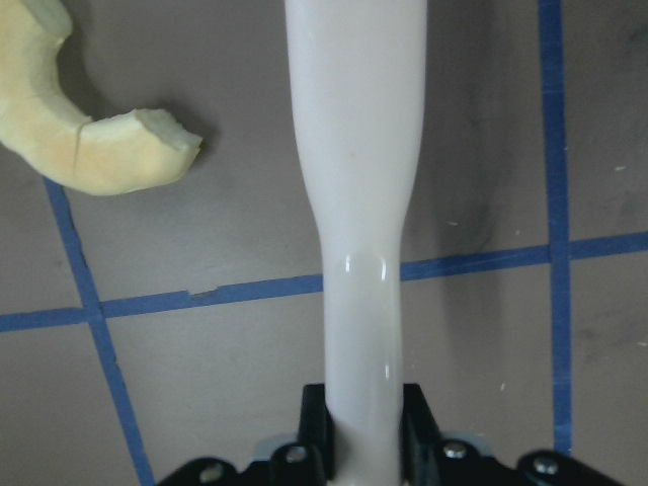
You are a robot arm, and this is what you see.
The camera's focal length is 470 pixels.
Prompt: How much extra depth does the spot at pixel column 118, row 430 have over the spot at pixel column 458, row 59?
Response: 6.8 centimeters

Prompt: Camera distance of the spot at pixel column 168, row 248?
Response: 24.1 centimeters

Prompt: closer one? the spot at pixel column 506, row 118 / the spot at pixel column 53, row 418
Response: the spot at pixel column 506, row 118

